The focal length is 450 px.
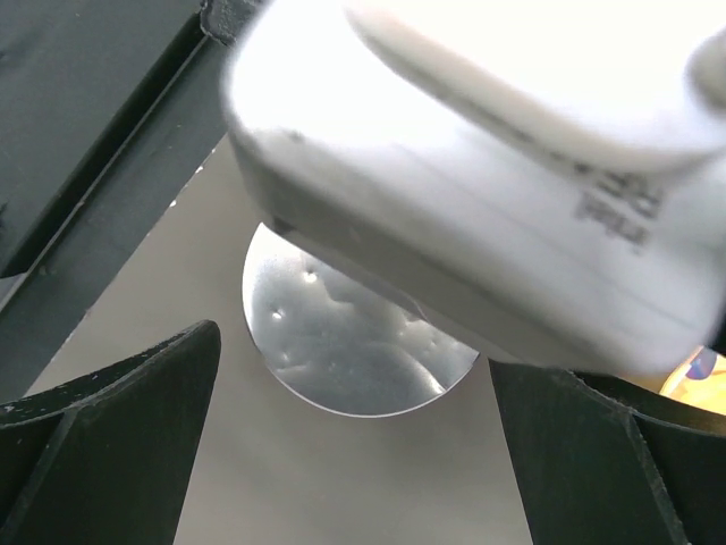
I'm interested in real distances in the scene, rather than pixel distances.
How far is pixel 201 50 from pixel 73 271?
0.125 metres

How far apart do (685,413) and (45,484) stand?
111 millimetres

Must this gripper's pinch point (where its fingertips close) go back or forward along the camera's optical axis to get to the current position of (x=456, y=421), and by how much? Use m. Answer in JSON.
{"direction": "forward", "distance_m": 0.067}

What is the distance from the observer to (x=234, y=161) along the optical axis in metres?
0.201

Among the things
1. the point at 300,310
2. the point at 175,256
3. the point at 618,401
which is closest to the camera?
the point at 618,401

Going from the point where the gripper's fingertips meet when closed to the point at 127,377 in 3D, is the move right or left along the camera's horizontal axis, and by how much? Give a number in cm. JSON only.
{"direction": "left", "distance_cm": 4.8}

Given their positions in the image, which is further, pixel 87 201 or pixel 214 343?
pixel 87 201

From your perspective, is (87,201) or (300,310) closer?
(300,310)

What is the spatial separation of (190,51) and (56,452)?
0.194 m

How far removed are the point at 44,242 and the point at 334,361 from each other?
0.165m

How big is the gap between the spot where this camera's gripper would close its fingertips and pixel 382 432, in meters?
0.087

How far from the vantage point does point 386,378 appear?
143 mm

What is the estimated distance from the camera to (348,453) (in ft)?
0.705

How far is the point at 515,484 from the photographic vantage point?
22.0 cm

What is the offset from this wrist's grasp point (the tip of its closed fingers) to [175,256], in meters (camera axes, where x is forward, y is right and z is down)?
(0.054, -0.082, -0.029)

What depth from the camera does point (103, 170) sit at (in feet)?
0.698

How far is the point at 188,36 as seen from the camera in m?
0.200

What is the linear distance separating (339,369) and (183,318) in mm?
100

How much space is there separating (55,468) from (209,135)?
17.6 centimetres

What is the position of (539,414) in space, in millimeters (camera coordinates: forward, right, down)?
(106, 43, 33)

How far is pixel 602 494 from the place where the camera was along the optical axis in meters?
0.079

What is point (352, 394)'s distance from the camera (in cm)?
14.3

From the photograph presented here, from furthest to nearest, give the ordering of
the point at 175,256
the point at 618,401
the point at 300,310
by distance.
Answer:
the point at 175,256 > the point at 300,310 > the point at 618,401

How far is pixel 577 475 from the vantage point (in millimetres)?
88

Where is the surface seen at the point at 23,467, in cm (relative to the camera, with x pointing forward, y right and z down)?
(6.3, -4.9, 2.7)

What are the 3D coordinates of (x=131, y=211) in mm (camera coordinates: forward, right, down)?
(216, -113, -32)
